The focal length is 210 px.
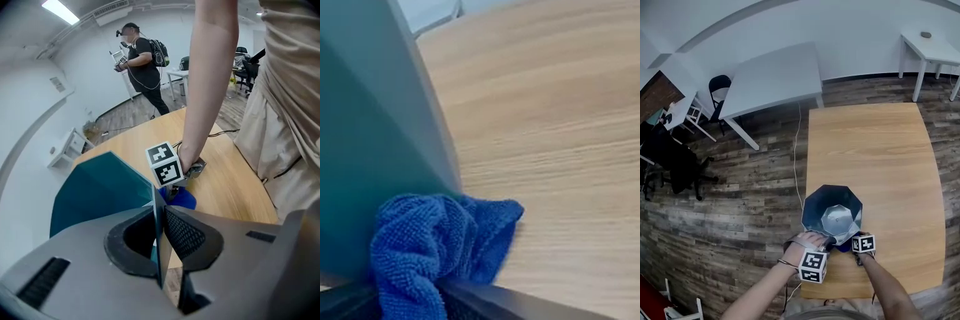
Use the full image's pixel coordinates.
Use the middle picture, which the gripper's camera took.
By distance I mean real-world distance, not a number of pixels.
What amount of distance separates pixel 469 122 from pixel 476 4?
1907mm

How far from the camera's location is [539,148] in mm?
171

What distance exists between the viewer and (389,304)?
0.064 m

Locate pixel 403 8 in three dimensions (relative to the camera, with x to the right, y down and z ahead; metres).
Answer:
(-0.588, -1.384, 1.577)

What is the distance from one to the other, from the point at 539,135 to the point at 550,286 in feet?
0.375

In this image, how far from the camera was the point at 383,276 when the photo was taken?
0.215 feet

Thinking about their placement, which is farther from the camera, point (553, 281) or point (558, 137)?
point (558, 137)

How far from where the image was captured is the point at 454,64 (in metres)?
0.357

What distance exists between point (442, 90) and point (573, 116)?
0.189 metres

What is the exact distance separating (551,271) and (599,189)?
62 mm

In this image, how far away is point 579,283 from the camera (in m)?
0.106

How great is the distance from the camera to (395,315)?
62mm

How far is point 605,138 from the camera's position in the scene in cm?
16.2

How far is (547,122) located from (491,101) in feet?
0.238

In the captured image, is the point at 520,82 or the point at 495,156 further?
the point at 520,82

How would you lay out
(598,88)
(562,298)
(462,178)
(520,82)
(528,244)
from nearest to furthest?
1. (562,298)
2. (528,244)
3. (462,178)
4. (598,88)
5. (520,82)

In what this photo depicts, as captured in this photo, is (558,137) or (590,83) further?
(590,83)

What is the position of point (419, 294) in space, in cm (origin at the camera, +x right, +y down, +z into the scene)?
(-1.9, 4.9, 6.4)

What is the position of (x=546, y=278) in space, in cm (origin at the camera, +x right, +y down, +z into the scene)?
(4.1, 6.6, 11.3)

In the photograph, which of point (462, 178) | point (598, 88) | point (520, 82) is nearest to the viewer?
point (462, 178)

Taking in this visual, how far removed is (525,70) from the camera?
25.9 centimetres

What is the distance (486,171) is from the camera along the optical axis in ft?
0.561

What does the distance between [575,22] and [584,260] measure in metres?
0.372
